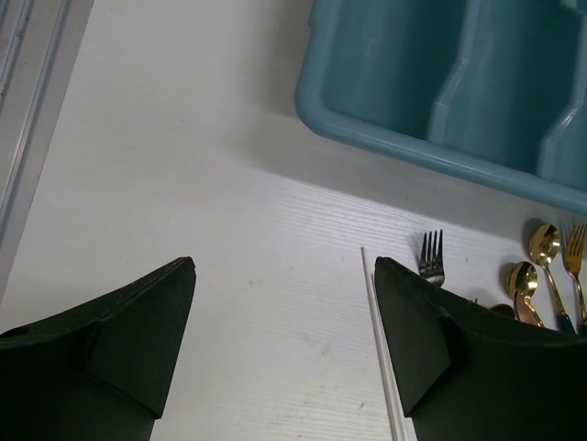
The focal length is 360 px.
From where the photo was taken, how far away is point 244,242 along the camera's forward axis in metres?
0.335

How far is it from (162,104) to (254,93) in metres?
0.087

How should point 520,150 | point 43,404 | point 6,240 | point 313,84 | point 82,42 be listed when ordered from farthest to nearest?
point 520,150
point 82,42
point 6,240
point 313,84
point 43,404

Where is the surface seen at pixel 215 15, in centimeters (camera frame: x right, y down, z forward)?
(-8.0, -20.6, 34.9)

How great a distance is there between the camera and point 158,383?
0.363 feet

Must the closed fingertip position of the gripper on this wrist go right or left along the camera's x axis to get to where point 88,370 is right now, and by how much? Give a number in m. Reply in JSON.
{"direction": "left", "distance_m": 0.038}

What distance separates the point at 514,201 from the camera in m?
0.397

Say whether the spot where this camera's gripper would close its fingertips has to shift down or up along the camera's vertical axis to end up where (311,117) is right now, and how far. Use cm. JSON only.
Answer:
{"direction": "up", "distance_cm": 9.6}

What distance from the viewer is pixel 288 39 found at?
1.187ft

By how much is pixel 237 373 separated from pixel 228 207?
0.496ft

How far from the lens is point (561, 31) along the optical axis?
36.1 cm

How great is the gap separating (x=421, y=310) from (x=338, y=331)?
0.867 feet

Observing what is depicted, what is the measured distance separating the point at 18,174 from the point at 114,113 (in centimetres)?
9.6

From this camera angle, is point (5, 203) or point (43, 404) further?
point (5, 203)

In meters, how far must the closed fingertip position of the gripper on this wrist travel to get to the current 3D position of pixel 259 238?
0.191

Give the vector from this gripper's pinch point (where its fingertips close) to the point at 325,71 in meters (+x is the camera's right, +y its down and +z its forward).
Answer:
(0.028, -0.132, 0.120)

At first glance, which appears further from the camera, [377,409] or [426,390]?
[377,409]

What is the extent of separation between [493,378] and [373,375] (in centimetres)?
31.5

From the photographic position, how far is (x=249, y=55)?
35.2 centimetres

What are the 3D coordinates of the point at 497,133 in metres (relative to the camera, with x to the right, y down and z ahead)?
(0.217, -0.099, 0.384)

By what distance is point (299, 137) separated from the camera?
1.164ft

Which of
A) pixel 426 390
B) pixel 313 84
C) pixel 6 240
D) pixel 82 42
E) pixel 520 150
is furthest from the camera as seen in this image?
pixel 520 150

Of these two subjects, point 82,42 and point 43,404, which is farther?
point 82,42

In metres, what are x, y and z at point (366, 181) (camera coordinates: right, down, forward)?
(0.071, -0.045, 0.365)

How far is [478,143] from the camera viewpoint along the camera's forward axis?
0.385m

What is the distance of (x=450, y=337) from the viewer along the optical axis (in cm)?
7.6

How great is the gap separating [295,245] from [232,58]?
0.631 feet
